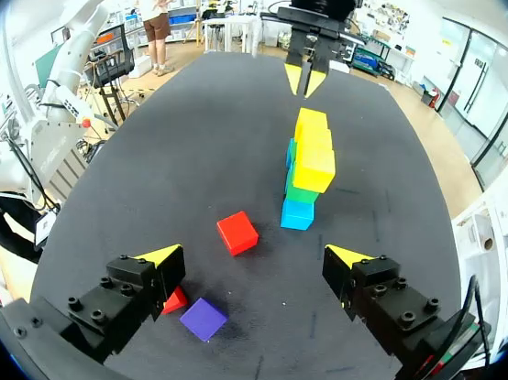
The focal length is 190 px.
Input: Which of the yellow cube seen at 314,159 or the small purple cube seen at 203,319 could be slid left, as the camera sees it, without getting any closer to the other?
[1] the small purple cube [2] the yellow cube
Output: 1
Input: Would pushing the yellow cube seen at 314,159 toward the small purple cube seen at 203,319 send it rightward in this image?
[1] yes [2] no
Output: 2
